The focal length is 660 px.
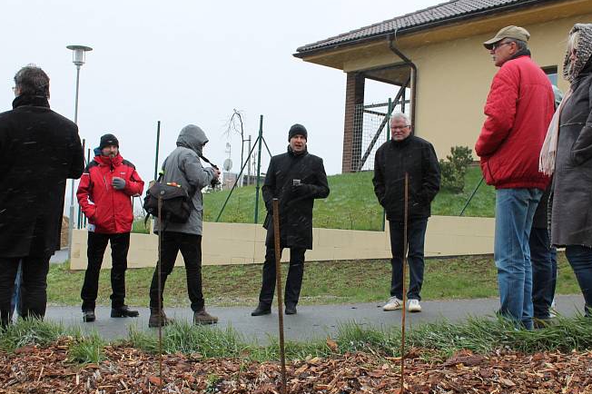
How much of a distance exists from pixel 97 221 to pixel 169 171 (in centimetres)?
103

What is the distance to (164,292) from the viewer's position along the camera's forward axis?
10.4 m

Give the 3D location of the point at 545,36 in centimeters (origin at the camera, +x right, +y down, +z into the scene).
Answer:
(565, -363, 1492)

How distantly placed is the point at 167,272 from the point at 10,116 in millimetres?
2116

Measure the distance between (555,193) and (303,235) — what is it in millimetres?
2943

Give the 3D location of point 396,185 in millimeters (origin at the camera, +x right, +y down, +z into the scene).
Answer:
(1009, -114, 6629)

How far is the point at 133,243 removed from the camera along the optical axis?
14.6 metres

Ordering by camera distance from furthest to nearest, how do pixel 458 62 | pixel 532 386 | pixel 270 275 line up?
1. pixel 458 62
2. pixel 270 275
3. pixel 532 386

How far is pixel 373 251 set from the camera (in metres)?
11.4

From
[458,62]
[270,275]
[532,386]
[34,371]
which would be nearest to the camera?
[532,386]

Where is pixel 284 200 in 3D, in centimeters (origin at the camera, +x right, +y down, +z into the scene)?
(-11, 3, 668)

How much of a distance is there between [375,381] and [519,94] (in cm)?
233

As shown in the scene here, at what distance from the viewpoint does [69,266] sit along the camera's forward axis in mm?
15159

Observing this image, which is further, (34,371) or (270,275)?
(270,275)

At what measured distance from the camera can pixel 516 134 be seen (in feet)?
14.6

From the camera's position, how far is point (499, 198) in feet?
14.5

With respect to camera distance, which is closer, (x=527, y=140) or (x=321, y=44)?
(x=527, y=140)

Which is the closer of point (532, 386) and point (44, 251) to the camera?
point (532, 386)

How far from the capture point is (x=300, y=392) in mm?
3148

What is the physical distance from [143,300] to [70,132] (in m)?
5.33

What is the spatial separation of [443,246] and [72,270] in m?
8.47

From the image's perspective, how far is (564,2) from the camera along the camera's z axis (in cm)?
1385

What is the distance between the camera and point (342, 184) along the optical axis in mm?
15892
